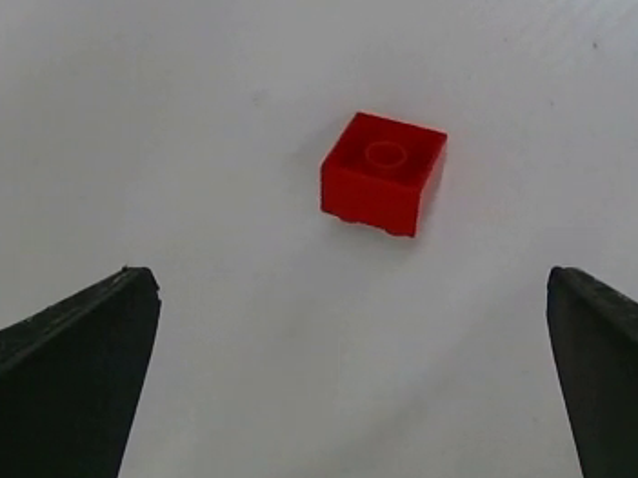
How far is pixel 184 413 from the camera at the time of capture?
28.5 cm

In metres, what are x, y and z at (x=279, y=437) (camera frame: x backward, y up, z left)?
(-0.273, -0.074, 0.015)

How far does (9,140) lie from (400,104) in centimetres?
16.1

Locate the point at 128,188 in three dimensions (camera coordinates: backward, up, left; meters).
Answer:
(-0.279, 0.020, 0.073)

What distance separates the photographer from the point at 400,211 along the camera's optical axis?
215 millimetres

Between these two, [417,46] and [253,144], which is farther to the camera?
[253,144]

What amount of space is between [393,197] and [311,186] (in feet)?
0.161

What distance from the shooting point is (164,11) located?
0.263 metres

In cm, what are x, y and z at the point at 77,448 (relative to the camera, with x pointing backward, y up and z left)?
(-11.6, -3.3, 3.8)

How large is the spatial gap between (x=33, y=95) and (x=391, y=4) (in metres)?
0.148

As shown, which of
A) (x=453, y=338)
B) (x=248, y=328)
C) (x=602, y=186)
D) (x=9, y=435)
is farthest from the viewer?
(x=248, y=328)

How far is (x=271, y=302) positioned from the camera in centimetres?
26.6

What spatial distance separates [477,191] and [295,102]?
0.071 m

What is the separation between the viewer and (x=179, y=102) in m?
0.266

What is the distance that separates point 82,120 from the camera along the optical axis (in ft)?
0.922

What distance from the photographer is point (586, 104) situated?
0.722 ft

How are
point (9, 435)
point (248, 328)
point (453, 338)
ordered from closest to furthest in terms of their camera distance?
point (9, 435) < point (453, 338) < point (248, 328)

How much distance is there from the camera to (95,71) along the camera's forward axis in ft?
0.906

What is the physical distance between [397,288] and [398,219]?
4.1 centimetres

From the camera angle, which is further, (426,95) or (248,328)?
(248,328)

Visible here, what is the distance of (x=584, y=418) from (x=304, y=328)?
0.490 ft

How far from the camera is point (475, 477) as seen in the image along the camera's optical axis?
250mm
